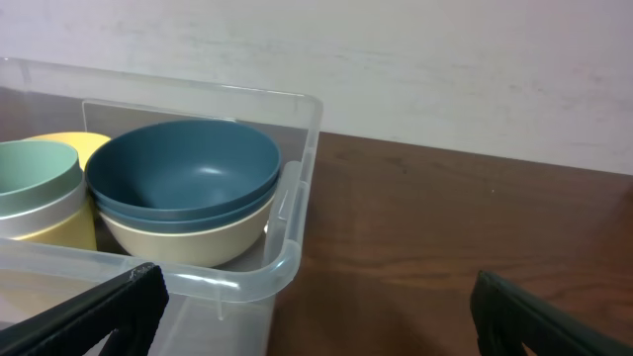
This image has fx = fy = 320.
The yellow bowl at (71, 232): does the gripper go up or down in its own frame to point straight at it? down
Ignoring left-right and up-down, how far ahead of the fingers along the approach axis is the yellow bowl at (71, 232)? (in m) 0.109 metres
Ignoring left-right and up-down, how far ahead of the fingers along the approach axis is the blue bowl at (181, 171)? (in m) 0.252 metres
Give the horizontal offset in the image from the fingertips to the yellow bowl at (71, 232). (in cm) left: 16.6 centimetres
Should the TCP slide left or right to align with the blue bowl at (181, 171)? left
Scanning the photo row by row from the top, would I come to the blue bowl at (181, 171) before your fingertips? yes
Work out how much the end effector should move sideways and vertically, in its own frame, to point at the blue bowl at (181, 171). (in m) left: 0.148 metres, down: 0.071 metres
